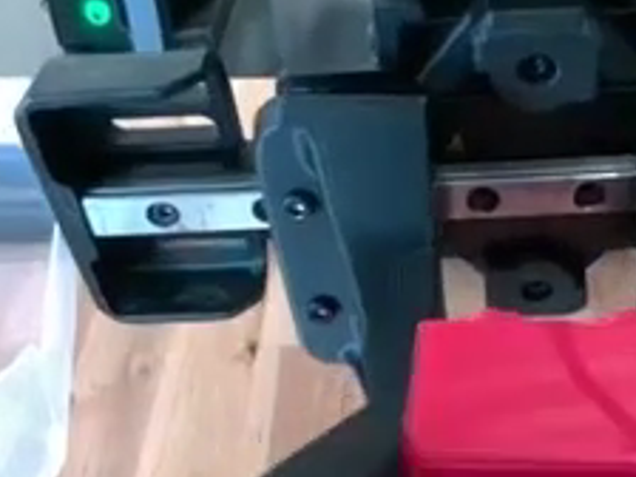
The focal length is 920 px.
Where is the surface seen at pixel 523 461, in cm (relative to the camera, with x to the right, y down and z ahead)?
(2.0, 2.2, 8.8)

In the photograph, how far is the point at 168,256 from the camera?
0.208 metres

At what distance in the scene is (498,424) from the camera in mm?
91

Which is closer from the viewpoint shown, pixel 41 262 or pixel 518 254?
pixel 518 254

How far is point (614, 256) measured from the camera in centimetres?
17.4

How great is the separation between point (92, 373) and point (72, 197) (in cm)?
30.4

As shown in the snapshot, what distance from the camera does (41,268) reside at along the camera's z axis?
54.9 cm

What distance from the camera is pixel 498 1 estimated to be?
16.2cm

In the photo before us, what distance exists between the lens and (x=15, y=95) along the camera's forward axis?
701 millimetres

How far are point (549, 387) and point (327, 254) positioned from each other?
86 mm

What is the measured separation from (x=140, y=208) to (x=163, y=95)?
25mm

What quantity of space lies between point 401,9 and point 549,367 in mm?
88

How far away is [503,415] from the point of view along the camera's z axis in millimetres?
92

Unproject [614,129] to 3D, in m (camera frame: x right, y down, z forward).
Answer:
(0.054, -0.020, 0.162)

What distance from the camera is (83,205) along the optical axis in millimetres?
199

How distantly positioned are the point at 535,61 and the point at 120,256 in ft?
0.327

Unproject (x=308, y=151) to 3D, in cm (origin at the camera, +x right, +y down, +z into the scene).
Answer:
(-0.1, -1.5, 16.6)

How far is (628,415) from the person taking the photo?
0.090m

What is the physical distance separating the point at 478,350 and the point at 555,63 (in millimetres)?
74
